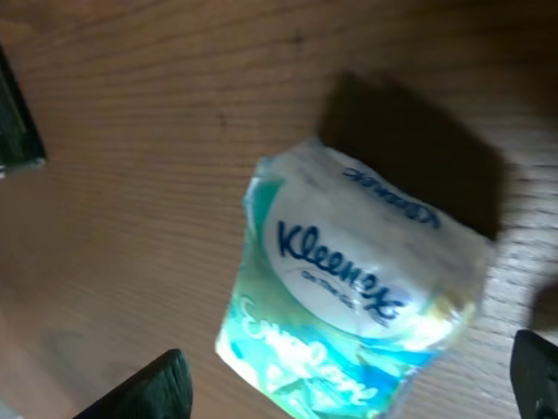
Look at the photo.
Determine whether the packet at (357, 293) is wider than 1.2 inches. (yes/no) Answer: Yes
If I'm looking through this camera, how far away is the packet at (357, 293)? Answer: About 3.2 inches
